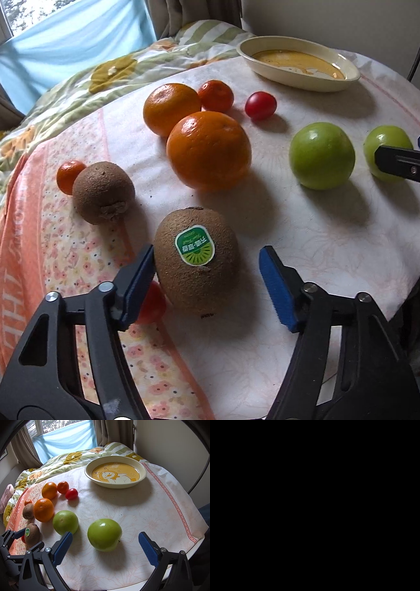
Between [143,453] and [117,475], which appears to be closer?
[117,475]

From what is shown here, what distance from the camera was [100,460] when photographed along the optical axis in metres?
0.272

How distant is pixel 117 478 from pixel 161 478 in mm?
183

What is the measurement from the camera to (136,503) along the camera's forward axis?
0.183m

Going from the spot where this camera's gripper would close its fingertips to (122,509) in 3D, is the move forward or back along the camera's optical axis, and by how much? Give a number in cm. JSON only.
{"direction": "forward", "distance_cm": 4.8}

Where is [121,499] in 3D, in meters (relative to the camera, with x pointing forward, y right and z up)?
(0.193, 0.040, 0.026)

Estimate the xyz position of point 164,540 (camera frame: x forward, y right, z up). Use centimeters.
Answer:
(12.8, 12.8, -6.6)

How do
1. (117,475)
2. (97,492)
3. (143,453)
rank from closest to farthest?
(97,492) → (117,475) → (143,453)

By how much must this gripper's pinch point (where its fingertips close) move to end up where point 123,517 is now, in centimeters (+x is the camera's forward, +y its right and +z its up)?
(3.7, 3.8, 2.0)

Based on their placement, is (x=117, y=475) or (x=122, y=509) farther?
(x=117, y=475)

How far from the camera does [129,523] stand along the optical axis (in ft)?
0.517

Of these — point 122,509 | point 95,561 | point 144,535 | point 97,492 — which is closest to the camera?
point 144,535

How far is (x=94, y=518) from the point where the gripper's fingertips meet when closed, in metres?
0.051

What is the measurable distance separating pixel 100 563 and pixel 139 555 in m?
0.073

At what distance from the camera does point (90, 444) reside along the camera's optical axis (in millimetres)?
1035

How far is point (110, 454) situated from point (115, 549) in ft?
2.729

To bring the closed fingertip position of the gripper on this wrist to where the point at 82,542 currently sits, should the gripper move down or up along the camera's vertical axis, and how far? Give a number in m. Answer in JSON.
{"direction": "down", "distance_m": 0.027}

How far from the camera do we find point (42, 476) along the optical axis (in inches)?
25.47

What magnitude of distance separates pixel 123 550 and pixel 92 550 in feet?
0.186

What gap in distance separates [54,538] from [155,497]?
276 mm

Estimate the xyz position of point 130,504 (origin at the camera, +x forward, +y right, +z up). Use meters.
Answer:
(0.184, 0.059, 0.014)

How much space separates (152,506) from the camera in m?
0.176

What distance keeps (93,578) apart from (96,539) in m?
0.081

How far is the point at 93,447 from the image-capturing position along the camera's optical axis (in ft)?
3.592

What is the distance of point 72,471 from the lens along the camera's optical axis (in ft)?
0.954

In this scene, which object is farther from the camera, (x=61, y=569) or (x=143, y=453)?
(x=143, y=453)

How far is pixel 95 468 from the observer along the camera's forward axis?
266mm
